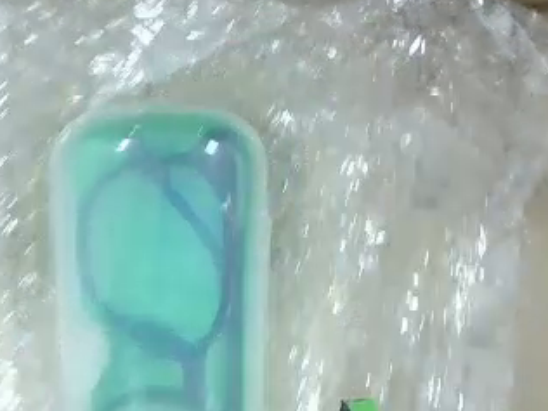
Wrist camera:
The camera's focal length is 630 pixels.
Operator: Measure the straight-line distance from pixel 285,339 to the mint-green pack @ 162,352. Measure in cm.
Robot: around 4.2 centimetres
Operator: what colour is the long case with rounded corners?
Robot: it's a teal or mint green.
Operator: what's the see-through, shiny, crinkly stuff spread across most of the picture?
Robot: it looks like clear plastic wrap, probably bubble wrap.
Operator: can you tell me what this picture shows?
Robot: a blurry view from above of a rounded teal case with what looks like a pair of glasses in it, lying on shiny clear plastic wrap, with a bit of something bright green at the bottom edge.
